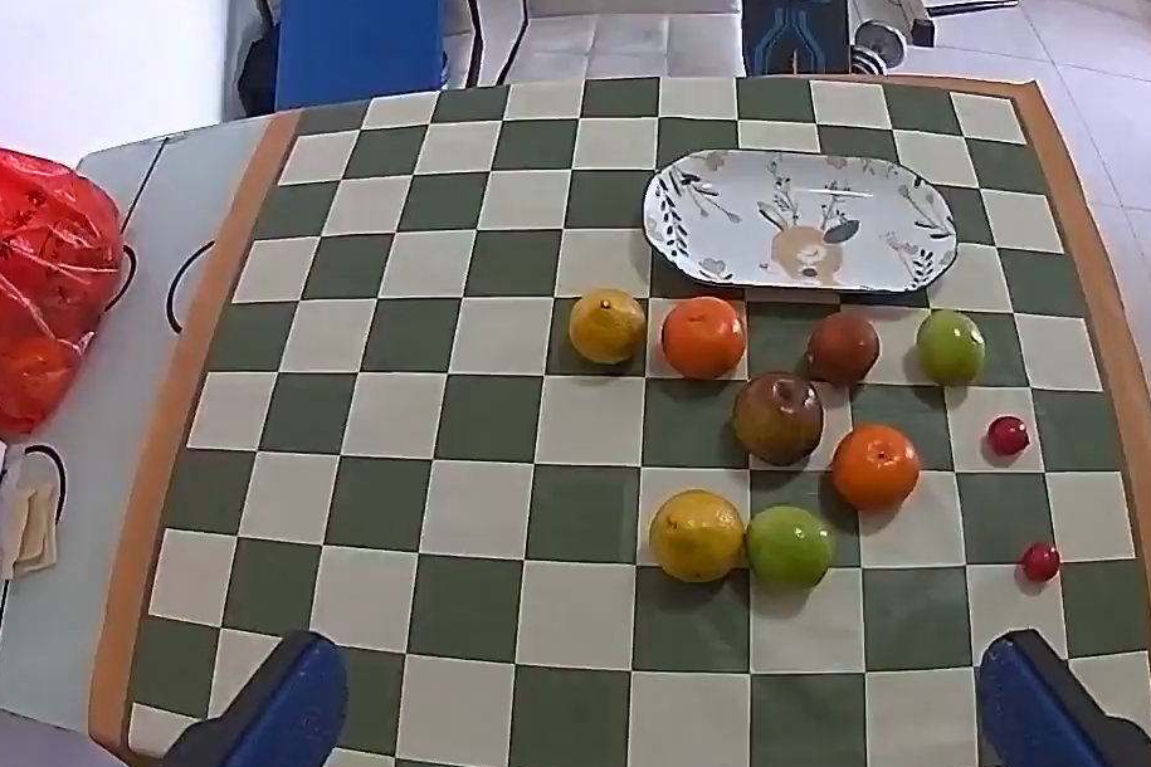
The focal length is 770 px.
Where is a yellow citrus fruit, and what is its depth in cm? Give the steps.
Pixel: (697, 529)
Edge pixels: (654, 515), (738, 557)
Apparent size = √((738 − 654)² + (557 − 515)²) = 94 px
Real size ≈ 6.1 cm
Depth = focal length × real size ÷ apparent size = 770 × 6.1 ÷ 94 = 50.0 cm
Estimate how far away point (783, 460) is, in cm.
54.8
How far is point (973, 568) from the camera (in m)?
0.519
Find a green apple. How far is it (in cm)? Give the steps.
Pixel: (788, 541)
Edge pixels: (746, 540), (832, 550)
Apparent size = √((832 − 746)² + (550 − 540)²) = 87 px
Real size ≈ 5.8 cm
Depth = focal length × real size ÷ apparent size = 770 × 5.8 ÷ 87 = 51.3 cm
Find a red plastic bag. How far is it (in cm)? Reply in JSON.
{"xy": [5, 250], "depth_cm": 50.7}
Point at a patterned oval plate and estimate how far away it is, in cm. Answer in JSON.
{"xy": [739, 216], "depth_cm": 65.9}
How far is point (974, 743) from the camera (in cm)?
46.1
